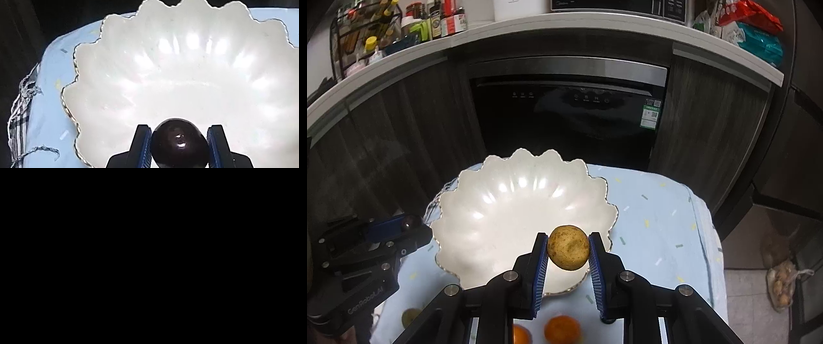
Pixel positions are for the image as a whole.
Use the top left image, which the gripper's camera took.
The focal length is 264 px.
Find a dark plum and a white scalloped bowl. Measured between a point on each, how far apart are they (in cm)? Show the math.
Dark plum: pixel (179, 153), depth ~ 10.5 cm
White scalloped bowl: pixel (194, 74), depth ~ 34.2 cm
Gap in the image plane ~ 3.3 cm
Depth gap = 34.2 - 10.5 = 23.7 cm
Straight-line distance = sqrt(gap in the image plane**2 + depth gap**2) = sqrt(3.3**2 + 23.7**2) = 23.9 cm
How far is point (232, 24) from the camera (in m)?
0.35
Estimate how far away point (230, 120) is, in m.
0.30
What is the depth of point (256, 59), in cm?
34.5
